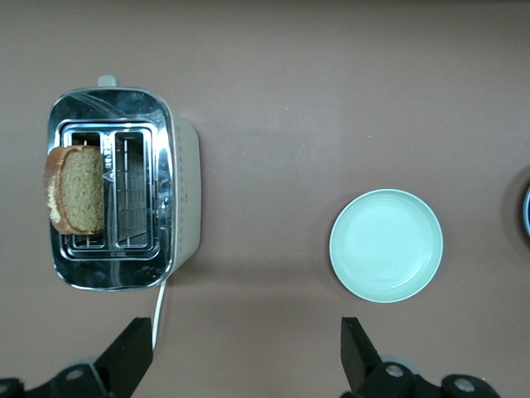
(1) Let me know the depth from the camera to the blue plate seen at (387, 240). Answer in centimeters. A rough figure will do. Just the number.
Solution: 57
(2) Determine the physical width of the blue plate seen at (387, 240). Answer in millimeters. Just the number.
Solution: 197
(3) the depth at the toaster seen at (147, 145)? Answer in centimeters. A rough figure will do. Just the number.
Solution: 38
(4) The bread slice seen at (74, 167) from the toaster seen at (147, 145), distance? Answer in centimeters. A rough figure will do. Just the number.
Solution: 8
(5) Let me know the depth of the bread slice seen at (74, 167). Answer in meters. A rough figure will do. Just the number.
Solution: 0.36
